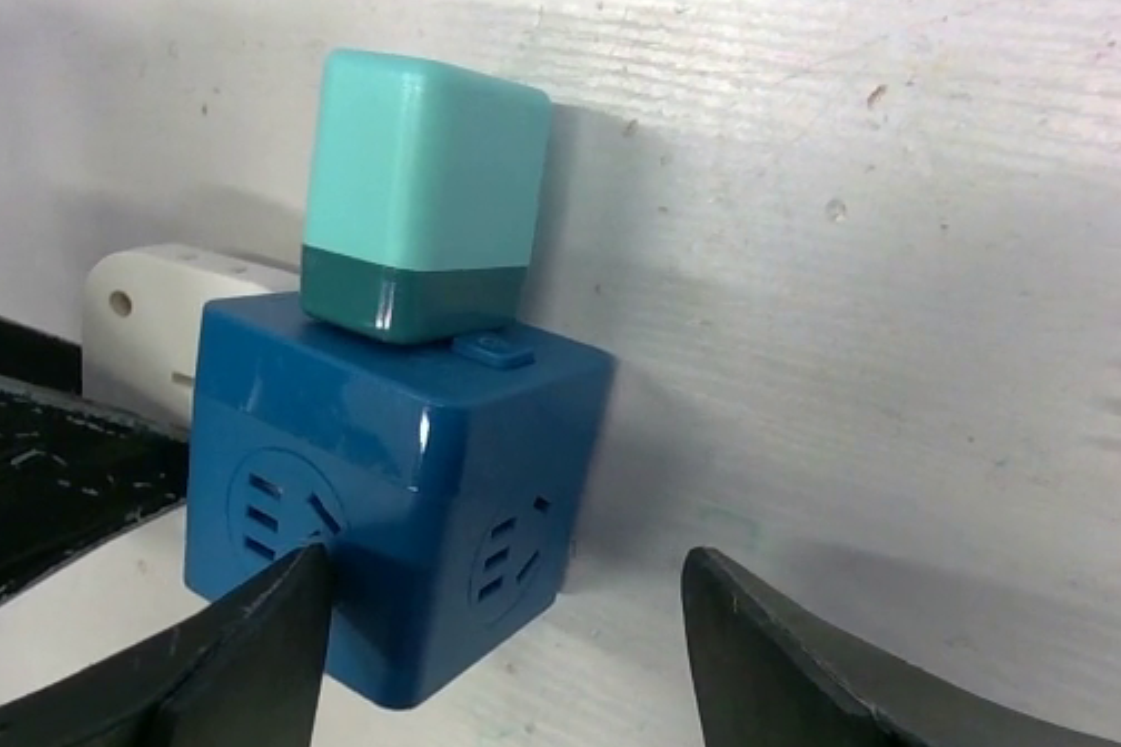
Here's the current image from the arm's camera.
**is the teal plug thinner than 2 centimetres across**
No.

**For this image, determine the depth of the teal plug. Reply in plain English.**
Roughly 13.6 centimetres from the viewpoint.

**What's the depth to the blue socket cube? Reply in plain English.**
Depth: 14.0 centimetres.

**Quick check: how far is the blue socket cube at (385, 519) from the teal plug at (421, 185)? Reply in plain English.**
I get 5.3 centimetres.

